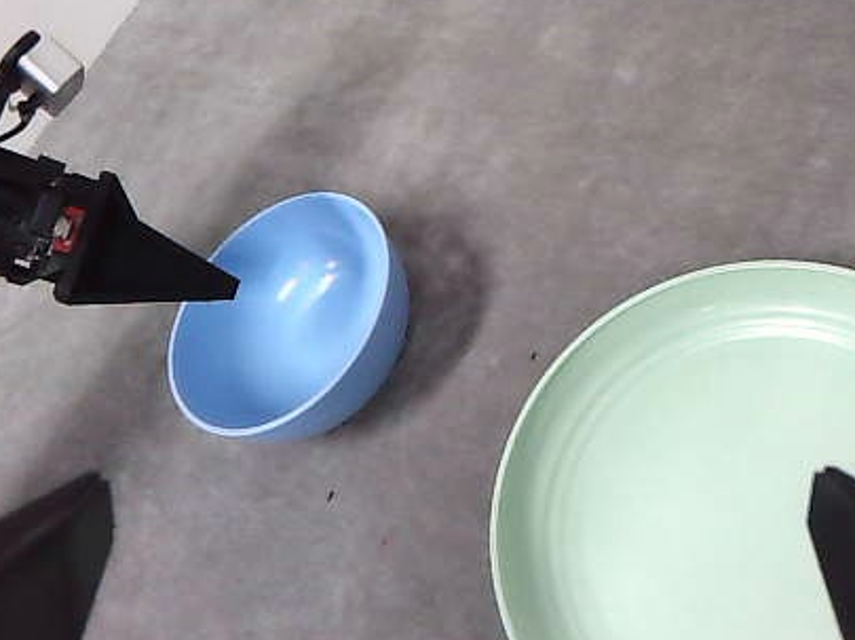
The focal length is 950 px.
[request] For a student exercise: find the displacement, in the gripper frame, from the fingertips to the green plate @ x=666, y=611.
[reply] right by 8 centimeters, down by 17 centimeters, forward by 18 centimeters
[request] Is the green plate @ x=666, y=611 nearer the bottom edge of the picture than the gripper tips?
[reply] yes
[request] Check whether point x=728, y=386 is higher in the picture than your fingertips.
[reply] yes
